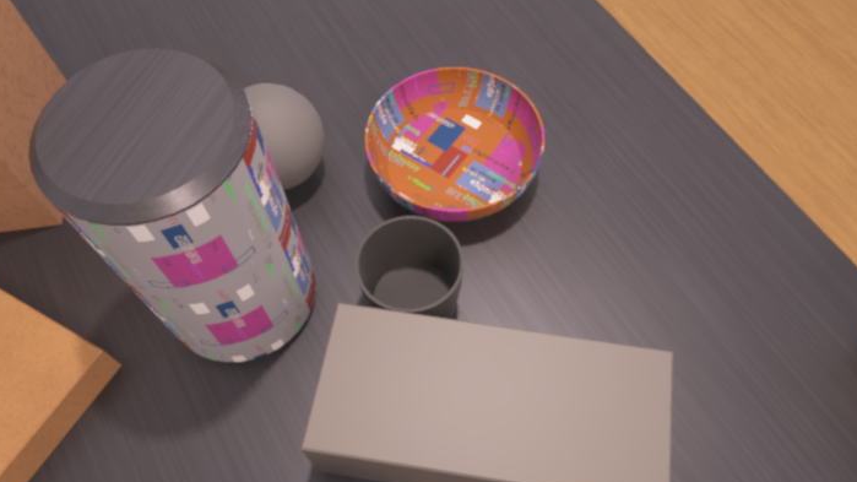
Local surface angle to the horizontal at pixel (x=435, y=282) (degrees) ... 0°
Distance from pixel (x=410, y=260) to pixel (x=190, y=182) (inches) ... 5.3 in
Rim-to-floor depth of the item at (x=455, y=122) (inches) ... 0.8 in
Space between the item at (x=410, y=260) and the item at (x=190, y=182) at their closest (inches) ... 0.9 in
